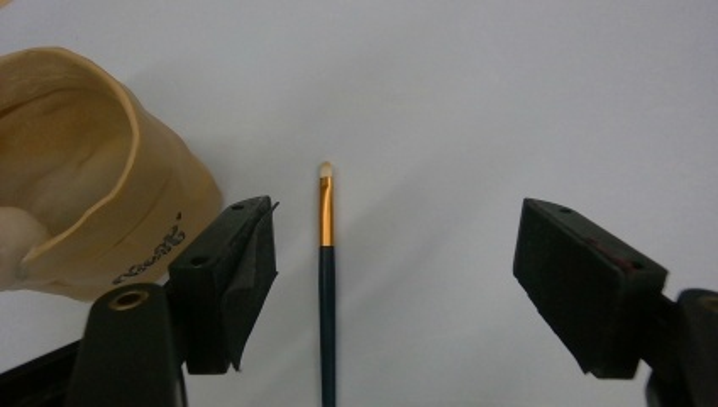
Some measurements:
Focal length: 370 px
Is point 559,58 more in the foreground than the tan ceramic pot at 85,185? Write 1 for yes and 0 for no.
0

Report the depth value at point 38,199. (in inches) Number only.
6.4

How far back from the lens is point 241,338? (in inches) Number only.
3.0

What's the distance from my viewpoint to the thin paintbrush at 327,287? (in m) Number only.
0.174

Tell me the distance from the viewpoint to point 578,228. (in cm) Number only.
7.9

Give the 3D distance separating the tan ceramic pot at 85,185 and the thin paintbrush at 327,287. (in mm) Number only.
127

